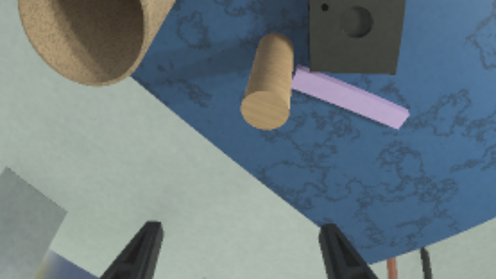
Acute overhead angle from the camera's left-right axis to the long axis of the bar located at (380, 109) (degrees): 17
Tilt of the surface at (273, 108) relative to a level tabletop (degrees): 0
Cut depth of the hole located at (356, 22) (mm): 6
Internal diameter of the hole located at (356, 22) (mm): 26
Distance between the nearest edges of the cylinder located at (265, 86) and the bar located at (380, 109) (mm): 9
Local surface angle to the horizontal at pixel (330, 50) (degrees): 0
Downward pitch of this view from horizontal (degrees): 46
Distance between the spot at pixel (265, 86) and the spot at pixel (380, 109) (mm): 144
